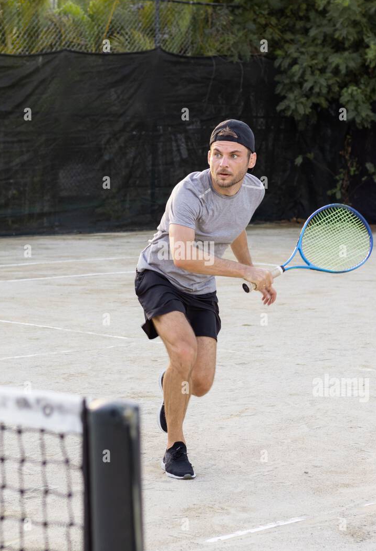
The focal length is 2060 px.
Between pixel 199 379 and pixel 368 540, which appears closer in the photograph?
pixel 368 540

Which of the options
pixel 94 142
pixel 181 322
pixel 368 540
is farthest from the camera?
pixel 94 142

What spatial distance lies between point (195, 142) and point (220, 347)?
59.4ft

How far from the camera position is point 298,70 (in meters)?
32.8

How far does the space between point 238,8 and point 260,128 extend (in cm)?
199

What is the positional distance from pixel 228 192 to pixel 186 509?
1.67 m

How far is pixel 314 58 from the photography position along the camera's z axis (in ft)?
108

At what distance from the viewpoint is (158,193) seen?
1247 inches

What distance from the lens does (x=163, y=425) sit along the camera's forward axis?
9.68 meters

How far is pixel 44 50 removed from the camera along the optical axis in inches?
1180

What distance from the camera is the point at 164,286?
367 inches

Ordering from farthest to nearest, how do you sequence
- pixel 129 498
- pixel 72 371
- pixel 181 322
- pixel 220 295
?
pixel 220 295 → pixel 72 371 → pixel 181 322 → pixel 129 498

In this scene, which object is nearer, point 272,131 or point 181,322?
point 181,322

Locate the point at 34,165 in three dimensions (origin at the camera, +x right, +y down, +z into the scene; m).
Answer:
(-2.17, -1.56, 29.16)

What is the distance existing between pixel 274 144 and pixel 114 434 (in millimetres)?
30902

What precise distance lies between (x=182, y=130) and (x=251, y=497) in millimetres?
23785

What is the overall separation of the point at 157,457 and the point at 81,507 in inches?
58.1

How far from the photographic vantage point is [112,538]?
352cm

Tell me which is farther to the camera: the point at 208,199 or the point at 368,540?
the point at 208,199

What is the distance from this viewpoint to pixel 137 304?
1791 cm

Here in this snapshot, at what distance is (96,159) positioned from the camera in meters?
30.4

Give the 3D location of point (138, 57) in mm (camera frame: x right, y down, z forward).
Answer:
(-736, -3272, 30882)

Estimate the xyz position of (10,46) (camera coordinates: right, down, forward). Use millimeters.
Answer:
(-2518, -3257, 29264)
